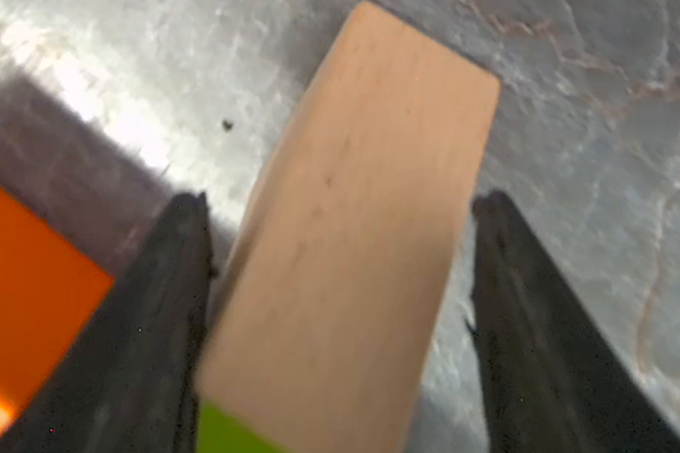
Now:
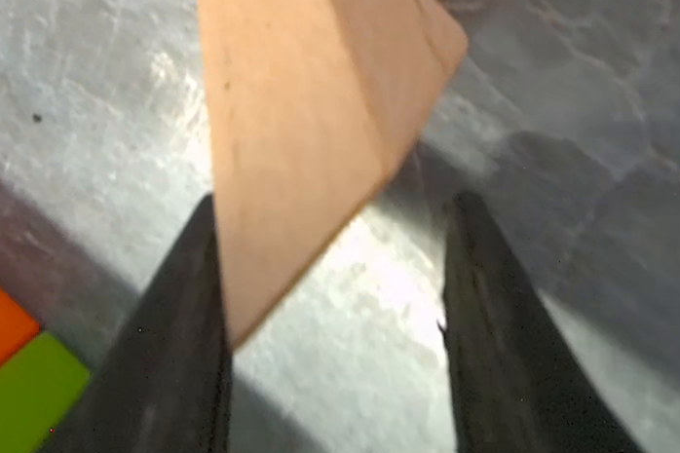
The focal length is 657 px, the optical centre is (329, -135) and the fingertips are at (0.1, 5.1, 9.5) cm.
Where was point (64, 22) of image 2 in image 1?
[294, 36]
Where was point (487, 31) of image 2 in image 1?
out of view
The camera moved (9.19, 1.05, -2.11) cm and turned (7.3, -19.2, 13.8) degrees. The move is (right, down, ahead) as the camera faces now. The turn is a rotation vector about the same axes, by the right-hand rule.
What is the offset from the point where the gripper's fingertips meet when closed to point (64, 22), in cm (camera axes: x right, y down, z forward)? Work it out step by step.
In image 1: (294, 36)
Lens distortion: small
Corrected for the turn = (294, 36) rotated by (-7.3, 19.2, -13.8) degrees = (579, 116)
Disparity in x = 579 − 64 = 515 px
Pixels from centre = 579 − 329 = 250 px
Depth = (focal length × move right − pixels from centre × move ahead) ÷ disparity = (657 × 9.19 − 250 × (-2.11)) ÷ 515 = (6037.83 − (-527.5)) ÷ 515 = 6565.33 ÷ 515 = 12.7 cm
Right of the camera ≈ -5.2 cm
Down from the camera ≈ 2.9 cm
From the fingertips = (right, down, depth) − fingertips = (-5.2, 2.9, 12.7) − (0.1, 5.1, 9.5) = (-5.3, -2.2, 3.2) cm
Between the fingers? no
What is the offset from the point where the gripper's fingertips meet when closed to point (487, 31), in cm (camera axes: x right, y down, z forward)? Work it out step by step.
In image 1: out of view, so can't triangulate
Depth by eye ≈ 9.7 cm
Right of the camera ≈ 2.3 cm
Down from the camera ≈ 2.3 cm
From the fingertips = (right, down, depth) − fingertips = (2.3, 2.3, 9.7) − (0.1, 5.1, 9.5) = (2.2, -2.8, 0.2) cm
Between the fingers? no
